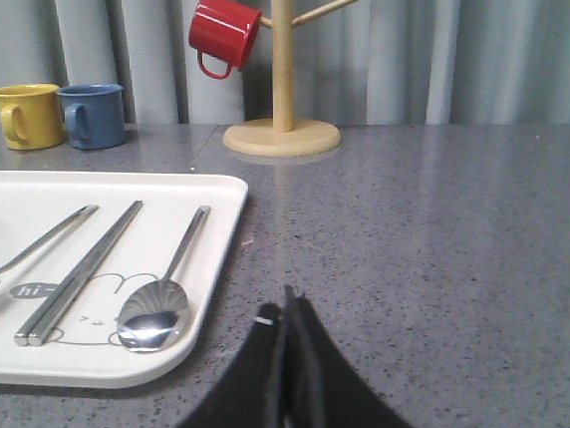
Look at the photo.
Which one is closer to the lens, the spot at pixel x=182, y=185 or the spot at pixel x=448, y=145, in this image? spot at pixel x=182, y=185
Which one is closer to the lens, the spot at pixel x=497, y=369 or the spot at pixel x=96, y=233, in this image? spot at pixel x=497, y=369
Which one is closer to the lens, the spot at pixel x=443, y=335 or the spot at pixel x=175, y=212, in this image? spot at pixel x=443, y=335
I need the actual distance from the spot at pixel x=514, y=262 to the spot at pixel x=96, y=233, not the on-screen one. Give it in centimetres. 30.2
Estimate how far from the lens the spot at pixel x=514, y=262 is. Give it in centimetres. 33.6
